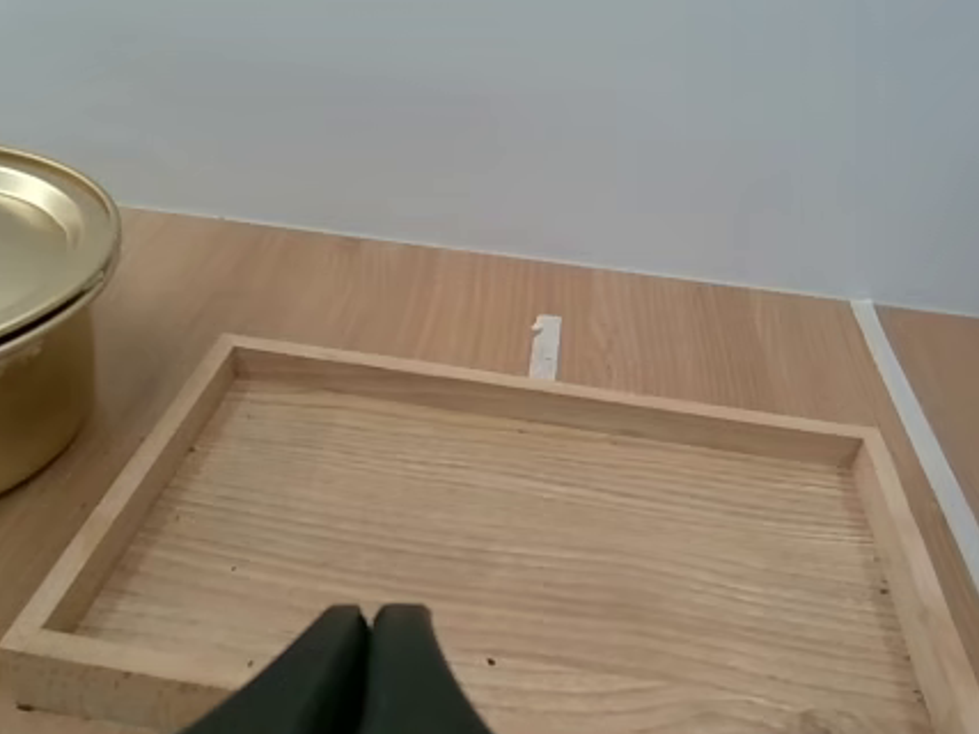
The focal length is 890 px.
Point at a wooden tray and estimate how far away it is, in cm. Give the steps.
Pixel: (686, 597)
Edges: (95, 512), (965, 659)
Size in the image = sqrt((965 - 95)**2 + (659 - 512)**2) = 882 px
Real size ~ 25.9 cm
Depth = focal length * real size / size in the image = 890 * 25.9 / 882 = 26.1 cm
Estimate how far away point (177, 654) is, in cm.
25.0
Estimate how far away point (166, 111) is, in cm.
46.1
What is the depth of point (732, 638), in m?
0.270
